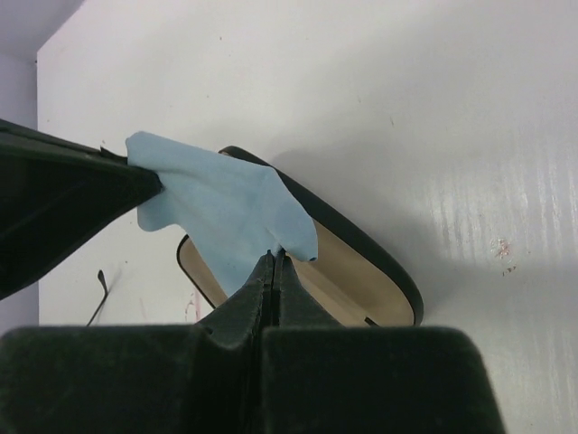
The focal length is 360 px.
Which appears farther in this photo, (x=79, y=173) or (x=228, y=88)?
(x=228, y=88)

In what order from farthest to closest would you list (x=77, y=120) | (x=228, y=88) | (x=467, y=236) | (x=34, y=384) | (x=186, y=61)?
(x=77, y=120) > (x=186, y=61) > (x=228, y=88) > (x=467, y=236) > (x=34, y=384)

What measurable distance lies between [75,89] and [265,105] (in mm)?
358

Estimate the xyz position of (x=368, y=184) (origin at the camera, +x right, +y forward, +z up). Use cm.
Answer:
(4.6, 21.4, 2.1)

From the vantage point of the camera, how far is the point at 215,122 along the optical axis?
11.81 inches

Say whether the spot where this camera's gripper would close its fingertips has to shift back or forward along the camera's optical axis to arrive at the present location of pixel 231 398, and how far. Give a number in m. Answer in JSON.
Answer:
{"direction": "back", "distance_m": 0.094}

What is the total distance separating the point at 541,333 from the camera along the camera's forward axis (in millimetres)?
160

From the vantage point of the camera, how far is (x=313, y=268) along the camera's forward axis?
22.5 cm

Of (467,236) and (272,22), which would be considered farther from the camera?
(272,22)

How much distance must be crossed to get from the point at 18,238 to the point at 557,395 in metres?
0.240

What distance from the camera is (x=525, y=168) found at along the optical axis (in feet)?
0.545

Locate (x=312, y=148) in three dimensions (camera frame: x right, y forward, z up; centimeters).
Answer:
(1.4, 23.9, 4.7)

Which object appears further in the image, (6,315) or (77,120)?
(6,315)

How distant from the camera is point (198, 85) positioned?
0.316 m

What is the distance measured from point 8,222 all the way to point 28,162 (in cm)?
2.5

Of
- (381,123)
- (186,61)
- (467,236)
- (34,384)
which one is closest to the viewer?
(34,384)

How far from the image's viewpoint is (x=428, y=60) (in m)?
0.195

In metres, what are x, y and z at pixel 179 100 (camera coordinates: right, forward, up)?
(-0.106, 0.332, 0.111)

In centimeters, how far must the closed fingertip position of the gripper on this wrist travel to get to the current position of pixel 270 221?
1.9

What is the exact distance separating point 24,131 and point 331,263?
0.164 metres

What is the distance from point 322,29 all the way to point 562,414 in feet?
0.819

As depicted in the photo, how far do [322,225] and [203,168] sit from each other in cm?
6.5

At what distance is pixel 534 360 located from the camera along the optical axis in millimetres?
162

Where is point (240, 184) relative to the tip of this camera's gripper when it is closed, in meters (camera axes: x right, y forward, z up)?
(-0.018, 0.021, 0.036)

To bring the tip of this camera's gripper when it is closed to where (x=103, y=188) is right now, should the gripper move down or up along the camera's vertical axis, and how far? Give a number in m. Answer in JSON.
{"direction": "up", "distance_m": 0.033}

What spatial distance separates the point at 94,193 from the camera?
158 millimetres

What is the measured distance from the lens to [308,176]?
9.48 inches
